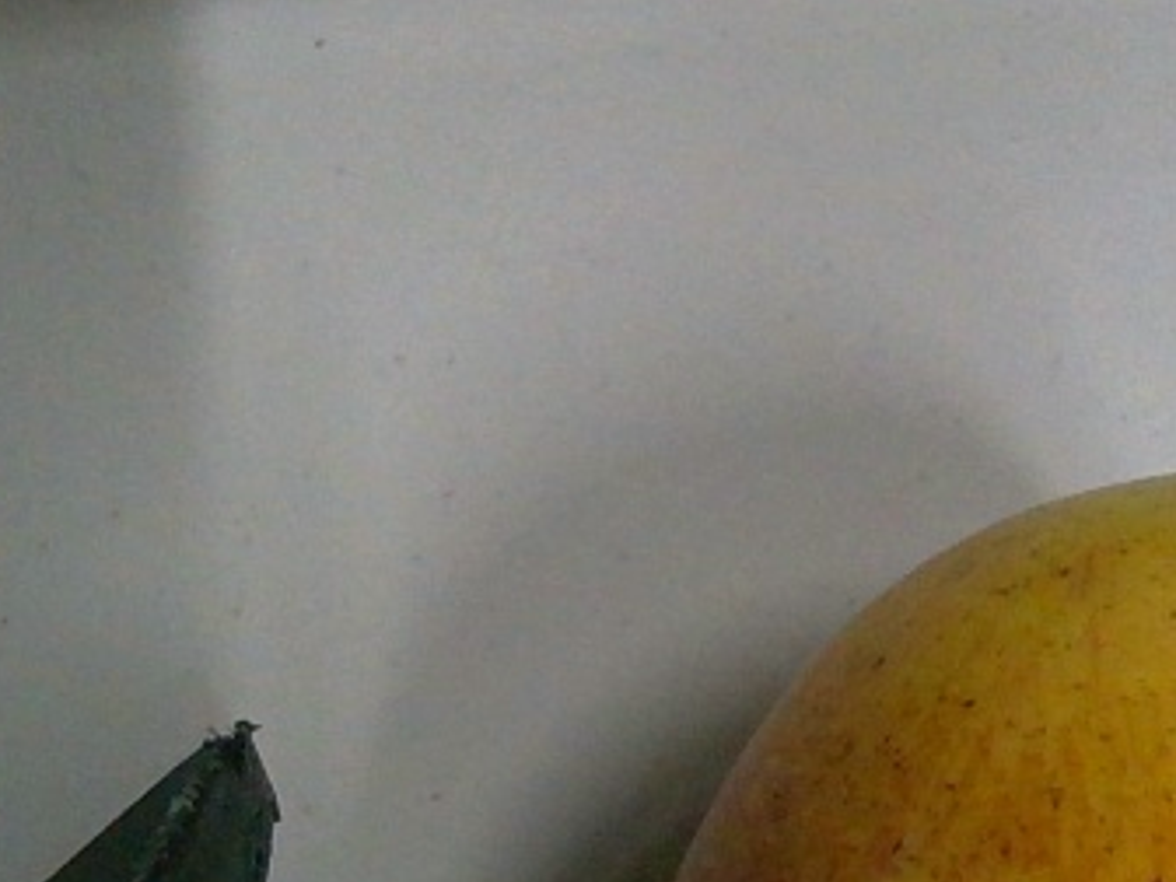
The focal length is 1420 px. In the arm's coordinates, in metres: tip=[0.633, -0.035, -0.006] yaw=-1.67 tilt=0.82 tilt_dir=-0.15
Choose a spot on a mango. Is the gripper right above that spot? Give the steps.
Mango: at (964, 810)
Spot straight below the gripper: (835, 793)
Offset right in the picture ≈ 0.002 m
Offset up in the picture ≈ -0.003 m
Picture right, in the arm's axes = (cos(yaw), sin(yaw)) = (cos(-1.67), sin(-1.67)) = (-0.099, -0.995)
Picture up, in the arm's axes = (-sin(yaw), cos(yaw)) = (0.995, -0.099)
Move = offset right * picture right + offset up * picture up = 0.002 * (-0.099, -0.995) + (-0.003) * (0.995, -0.099) = (-0.003, -0.002) m
Goal = tip + move = (0.633, -0.035) + (-0.003, -0.002) = (0.630, -0.037) m
Length of the move = sqrt((-0.003)^2 + (-0.002)^2) = 0.004 m
Lined up (within 0.02 m)? 0.004 < 0.02, so yes
